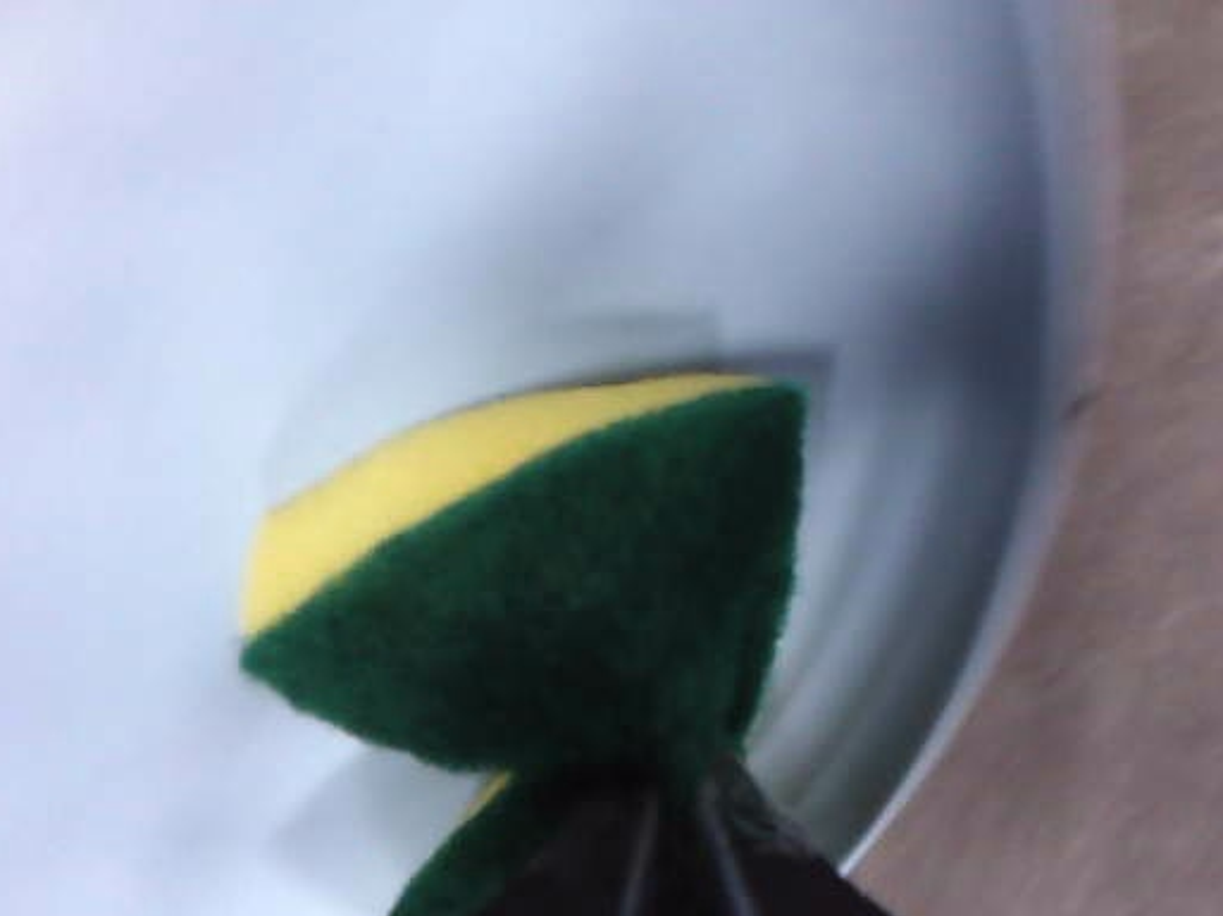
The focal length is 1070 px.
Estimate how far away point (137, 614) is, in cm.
16.6
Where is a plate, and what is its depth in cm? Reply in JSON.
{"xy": [137, 287], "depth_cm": 16.3}
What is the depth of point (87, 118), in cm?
15.7
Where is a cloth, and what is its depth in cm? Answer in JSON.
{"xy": [566, 576], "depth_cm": 13.5}
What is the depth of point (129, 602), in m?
0.166
